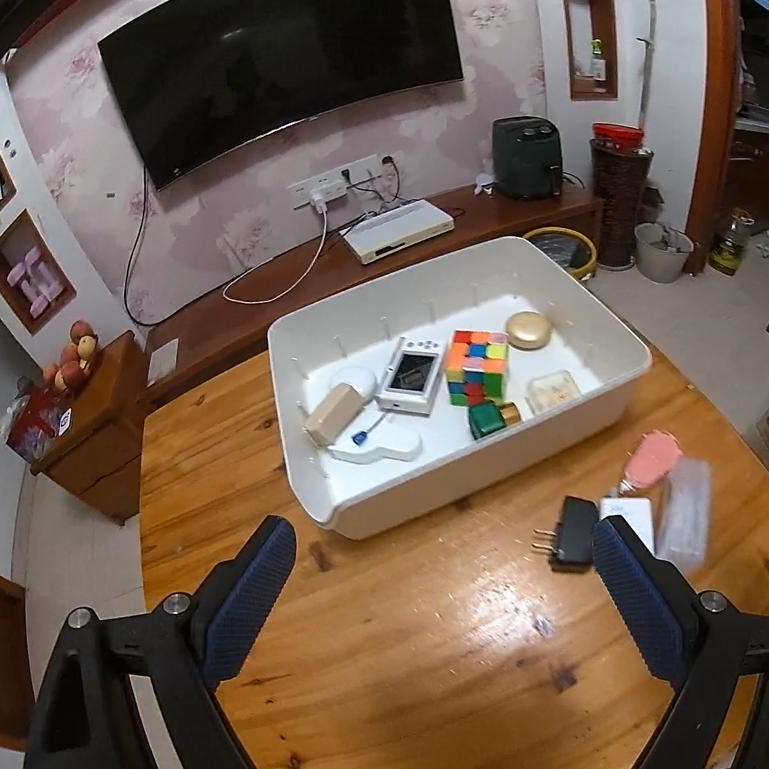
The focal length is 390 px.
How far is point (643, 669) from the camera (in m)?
0.224
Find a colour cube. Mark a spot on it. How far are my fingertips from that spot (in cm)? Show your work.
Where the fingertips would meet: at (440, 514), depth ≈ 13.1 cm
Colour cube: at (476, 357), depth ≈ 35.6 cm
Ahead = object depth - fingertip depth = 35.6 - 13.1 = 22.5 cm
Right of the fingertips ≈ 3.3 cm
Down from the fingertips ≈ -8.5 cm
Straight-line distance = sqrt(ahead^2 + right^2 + down^2) = sqrt(22.5^2 + 3.3^2 + (-8.5)^2) = 24.3 cm
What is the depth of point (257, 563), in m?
0.084
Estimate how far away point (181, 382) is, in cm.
98.8
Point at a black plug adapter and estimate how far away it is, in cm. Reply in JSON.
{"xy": [568, 550], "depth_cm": 27.2}
